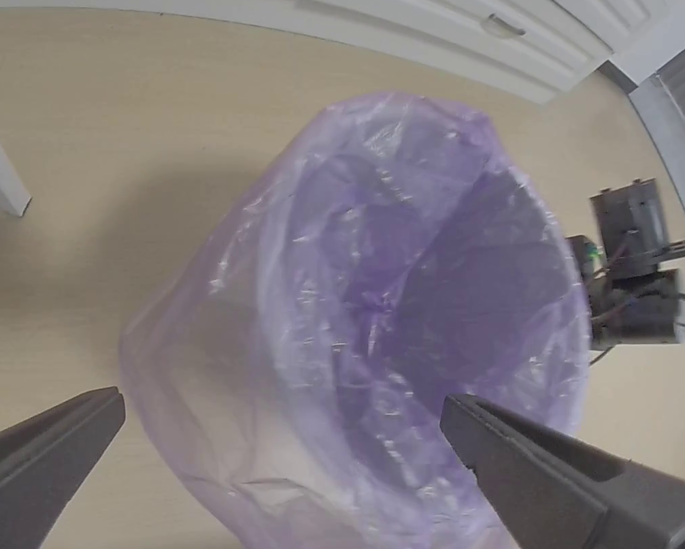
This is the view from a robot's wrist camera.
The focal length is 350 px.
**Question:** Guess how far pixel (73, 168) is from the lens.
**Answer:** about 0.305 m

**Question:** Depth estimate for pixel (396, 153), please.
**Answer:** about 0.223 m

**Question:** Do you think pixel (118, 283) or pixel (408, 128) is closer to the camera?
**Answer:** pixel (408, 128)

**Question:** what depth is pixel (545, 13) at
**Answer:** about 0.555 m

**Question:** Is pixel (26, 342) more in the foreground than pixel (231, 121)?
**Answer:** yes

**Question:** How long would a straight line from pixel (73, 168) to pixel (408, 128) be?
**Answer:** about 0.352 m

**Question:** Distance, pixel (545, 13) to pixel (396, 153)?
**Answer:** about 0.669 m

